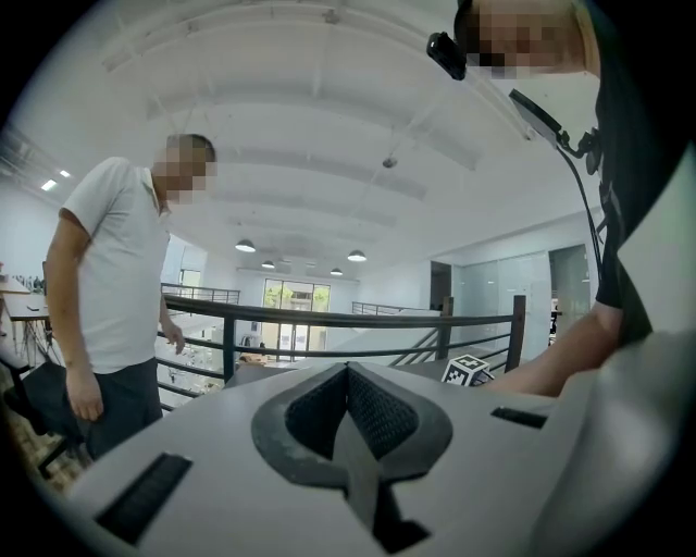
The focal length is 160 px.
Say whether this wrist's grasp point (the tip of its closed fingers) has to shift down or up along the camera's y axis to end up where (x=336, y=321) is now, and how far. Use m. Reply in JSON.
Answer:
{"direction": "down", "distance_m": 0.163}

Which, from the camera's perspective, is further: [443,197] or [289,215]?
[289,215]

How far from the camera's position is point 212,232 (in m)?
4.912

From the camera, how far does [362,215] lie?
534.2cm

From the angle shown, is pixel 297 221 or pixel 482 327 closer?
pixel 482 327

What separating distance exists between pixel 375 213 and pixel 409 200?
47.61 inches

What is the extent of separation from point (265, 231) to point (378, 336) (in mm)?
6117

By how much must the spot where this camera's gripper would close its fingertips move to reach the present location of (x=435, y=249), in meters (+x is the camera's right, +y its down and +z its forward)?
(2.205, -0.902, 3.741)

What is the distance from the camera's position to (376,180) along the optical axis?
3684mm

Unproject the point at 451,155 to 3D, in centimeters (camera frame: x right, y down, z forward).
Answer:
(201.5, -249.6, 241.0)

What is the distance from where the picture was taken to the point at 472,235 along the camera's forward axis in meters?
2.814

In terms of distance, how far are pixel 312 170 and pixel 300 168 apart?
0.949 feet

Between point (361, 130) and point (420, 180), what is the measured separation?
6.175ft

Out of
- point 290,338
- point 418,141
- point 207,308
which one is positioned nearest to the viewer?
point 207,308

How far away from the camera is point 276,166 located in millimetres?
3310

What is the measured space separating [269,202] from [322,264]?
3970 millimetres

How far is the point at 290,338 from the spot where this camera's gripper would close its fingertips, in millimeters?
9965

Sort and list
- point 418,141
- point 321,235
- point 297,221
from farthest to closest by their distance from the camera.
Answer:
point 321,235, point 297,221, point 418,141

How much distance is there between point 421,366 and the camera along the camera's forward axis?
87.0 centimetres

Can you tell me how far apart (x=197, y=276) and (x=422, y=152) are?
25.696 ft

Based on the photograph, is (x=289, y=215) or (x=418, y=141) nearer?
(x=418, y=141)

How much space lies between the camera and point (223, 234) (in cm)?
564.0

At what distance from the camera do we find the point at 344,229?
20.467ft

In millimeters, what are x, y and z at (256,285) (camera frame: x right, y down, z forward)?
(-4579, 125, 7581)

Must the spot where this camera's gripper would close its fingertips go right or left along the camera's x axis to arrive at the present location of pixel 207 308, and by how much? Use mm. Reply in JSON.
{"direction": "left", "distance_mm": 771}

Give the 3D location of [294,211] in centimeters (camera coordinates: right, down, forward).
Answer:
(-181.1, -240.3, 512.8)

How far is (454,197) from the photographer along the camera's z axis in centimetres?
330.0
